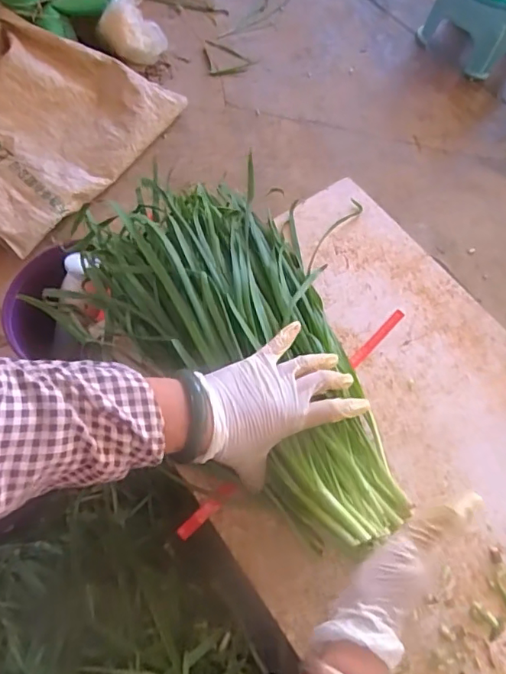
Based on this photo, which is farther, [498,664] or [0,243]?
[0,243]

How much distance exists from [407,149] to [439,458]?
858 mm

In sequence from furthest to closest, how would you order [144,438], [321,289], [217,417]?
[321,289], [217,417], [144,438]

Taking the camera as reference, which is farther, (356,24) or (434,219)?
(356,24)

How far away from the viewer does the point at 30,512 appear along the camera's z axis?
679mm

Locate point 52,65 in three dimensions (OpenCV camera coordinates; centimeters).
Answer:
(-40.8, -55.7, 99.9)

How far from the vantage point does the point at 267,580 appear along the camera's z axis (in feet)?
1.735

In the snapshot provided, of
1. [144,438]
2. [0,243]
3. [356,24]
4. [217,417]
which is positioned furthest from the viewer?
[356,24]

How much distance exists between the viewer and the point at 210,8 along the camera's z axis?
1.356 meters

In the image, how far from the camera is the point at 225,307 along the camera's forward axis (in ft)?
1.791

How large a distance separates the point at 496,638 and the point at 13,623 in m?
0.463

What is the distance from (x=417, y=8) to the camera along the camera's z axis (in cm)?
151.0

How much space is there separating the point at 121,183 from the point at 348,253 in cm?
58.1

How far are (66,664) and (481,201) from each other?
1.106m

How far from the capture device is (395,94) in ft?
4.219

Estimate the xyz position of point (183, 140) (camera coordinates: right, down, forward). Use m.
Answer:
(-0.155, -0.450, 1.126)

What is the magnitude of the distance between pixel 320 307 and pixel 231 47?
1019 millimetres

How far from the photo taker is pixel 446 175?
3.825 feet

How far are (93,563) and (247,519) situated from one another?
19.8 cm

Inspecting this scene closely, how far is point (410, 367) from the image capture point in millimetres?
613

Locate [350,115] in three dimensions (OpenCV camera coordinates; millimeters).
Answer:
(245, -559, 1233)

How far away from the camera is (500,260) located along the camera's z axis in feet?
3.530

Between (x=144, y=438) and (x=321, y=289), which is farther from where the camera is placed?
(x=321, y=289)
